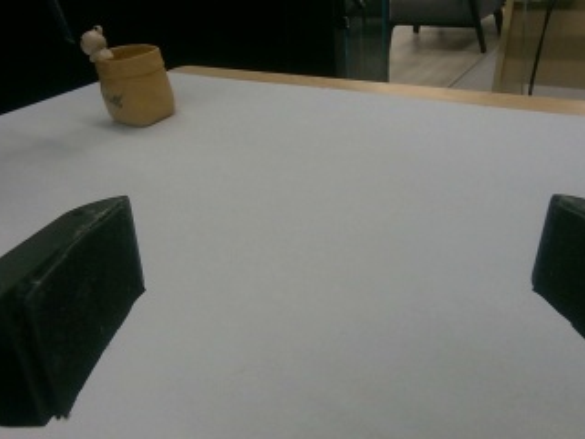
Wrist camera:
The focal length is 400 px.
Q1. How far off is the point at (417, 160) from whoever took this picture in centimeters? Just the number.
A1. 32.8

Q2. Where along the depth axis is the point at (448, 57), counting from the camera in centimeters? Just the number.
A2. 302.9

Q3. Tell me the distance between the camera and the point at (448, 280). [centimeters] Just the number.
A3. 21.5

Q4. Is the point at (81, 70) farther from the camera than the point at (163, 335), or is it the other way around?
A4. point at (81, 70)

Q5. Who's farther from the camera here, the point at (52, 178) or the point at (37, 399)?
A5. point at (52, 178)

